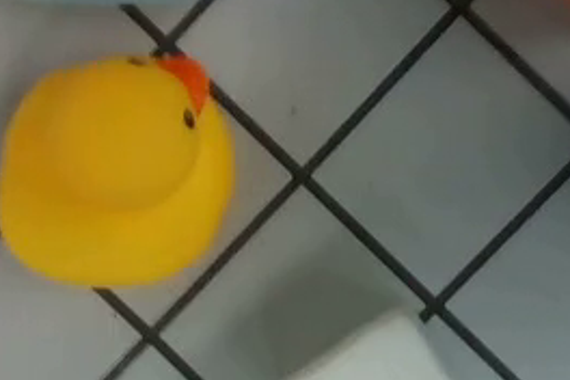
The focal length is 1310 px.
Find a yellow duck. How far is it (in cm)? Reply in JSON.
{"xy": [111, 175], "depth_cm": 25.6}
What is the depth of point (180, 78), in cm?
25.0
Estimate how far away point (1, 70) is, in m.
0.292
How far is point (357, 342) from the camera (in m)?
0.258
